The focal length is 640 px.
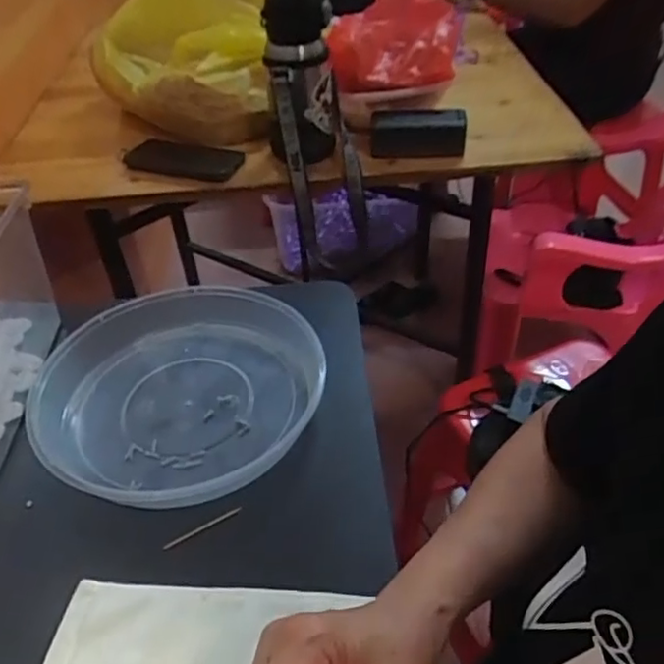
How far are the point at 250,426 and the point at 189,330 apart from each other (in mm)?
145

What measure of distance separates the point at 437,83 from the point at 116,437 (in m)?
0.701

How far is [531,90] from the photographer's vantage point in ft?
3.649

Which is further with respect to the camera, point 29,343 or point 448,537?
point 29,343

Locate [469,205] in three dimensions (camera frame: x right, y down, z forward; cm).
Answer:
(25.5, -23.5, 118.7)

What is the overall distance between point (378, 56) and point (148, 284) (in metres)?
1.096

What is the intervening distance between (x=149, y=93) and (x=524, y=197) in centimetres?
96.3

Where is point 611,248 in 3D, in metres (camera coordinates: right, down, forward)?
(0.505, -0.152, 1.155)

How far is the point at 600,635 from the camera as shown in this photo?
297mm

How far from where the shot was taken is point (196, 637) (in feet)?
1.294

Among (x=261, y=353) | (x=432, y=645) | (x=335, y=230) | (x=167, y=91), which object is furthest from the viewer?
(x=335, y=230)

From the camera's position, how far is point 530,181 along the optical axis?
1521mm

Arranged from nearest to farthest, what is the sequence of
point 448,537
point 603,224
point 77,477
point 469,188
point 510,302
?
point 448,537
point 77,477
point 469,188
point 510,302
point 603,224

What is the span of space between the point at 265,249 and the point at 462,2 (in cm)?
104.7

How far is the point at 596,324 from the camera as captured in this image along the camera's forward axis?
133.1 centimetres

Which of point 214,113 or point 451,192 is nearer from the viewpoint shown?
point 214,113

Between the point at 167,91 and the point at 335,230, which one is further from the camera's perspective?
the point at 335,230

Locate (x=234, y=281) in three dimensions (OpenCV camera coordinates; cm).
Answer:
(-28.2, -14.6, 184.5)

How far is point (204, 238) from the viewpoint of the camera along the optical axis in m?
2.096

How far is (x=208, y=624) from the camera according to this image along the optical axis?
1.314ft

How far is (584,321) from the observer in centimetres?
133.2

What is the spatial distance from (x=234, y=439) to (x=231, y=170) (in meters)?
0.540

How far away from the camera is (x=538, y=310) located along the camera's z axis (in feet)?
4.337
